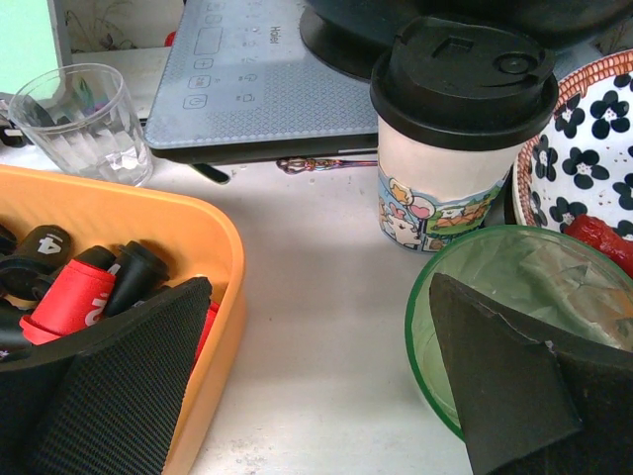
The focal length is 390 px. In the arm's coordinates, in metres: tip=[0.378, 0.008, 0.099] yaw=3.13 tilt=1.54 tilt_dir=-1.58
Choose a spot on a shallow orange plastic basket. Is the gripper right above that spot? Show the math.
Shallow orange plastic basket: at (185, 230)
Where the gripper would land: (320, 370)
Gap right in the image ≈ -0.078 m
Gap up in the image ≈ 0.069 m
Image right, in the arm's axes = (cos(yaw), sin(yaw)) = (cos(3.13), sin(3.13)) = (-1.000, 0.012)
Image up, in the arm's axes = (-sin(yaw), cos(yaw)) = (-0.012, -1.000)
Move = gap right × image right + gap up × image up = -0.078 × (-1.000, 0.012) + 0.069 × (-0.012, -1.000) = (0.077, -0.070) m
Goal = tip + move = (0.378, 0.008) + (0.077, -0.070) = (0.455, -0.062) m
Length of the move = √(0.077² + (-0.070)²) = 0.104 m
Lined up (within 0.02 m)? 0.104 ≥ 0.02, so no
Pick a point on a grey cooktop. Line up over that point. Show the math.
Grey cooktop: at (242, 84)
Where the gripper would land: (320, 370)
Gap right in the image ≈ -0.057 m
Gap up in the image ≈ 0.202 m
Image right, in the arm's axes = (cos(yaw), sin(yaw)) = (cos(3.13), sin(3.13)) = (-1.000, 0.012)
Image up, in the arm's axes = (-sin(yaw), cos(yaw)) = (-0.012, -1.000)
Move = gap right × image right + gap up × image up = -0.057 × (-1.000, 0.012) + 0.202 × (-0.012, -1.000) = (0.055, -0.203) m
Goal = tip + move = (0.378, 0.008) + (0.055, -0.203) = (0.433, -0.195) m
Length of the move = √(0.055² + (-0.203)²) = 0.210 m
Lined up to begin with (within 0.02 m)? 0.210 ≥ 0.02, so no
